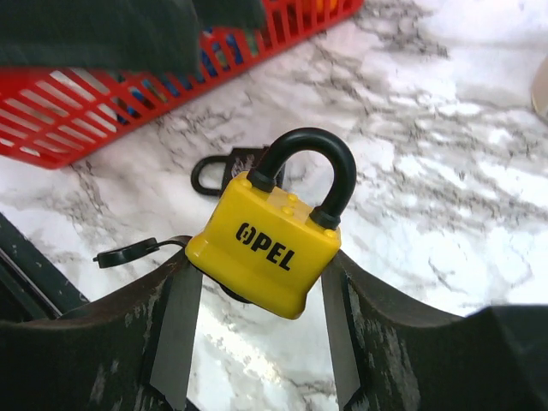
true width of the yellow-bodied padlock at pixel (265, 244) ... 4.2 cm
the red basket at pixel (60, 115) range from camera ... 30.0 cm
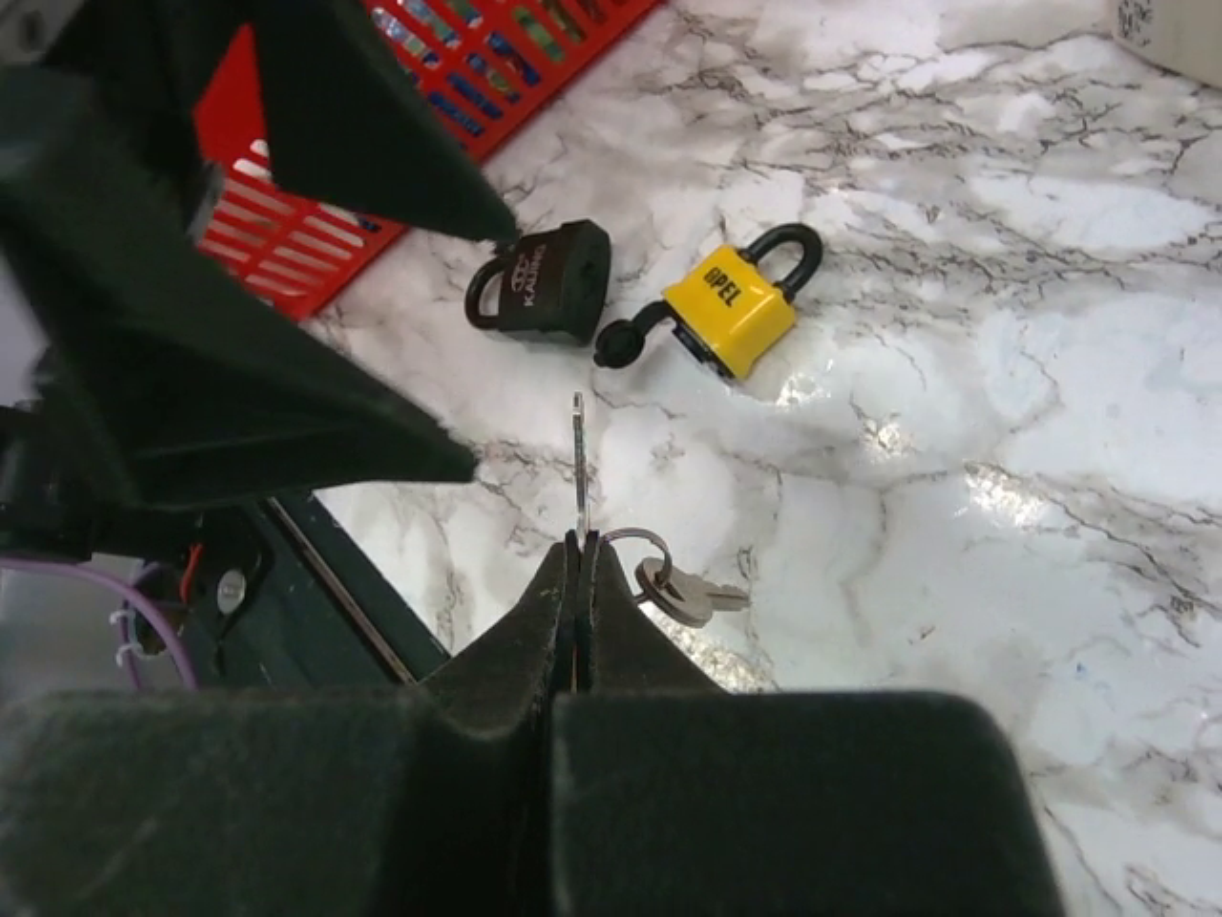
the black padlock at pixel (558, 272) range from camera ... 34.8 cm
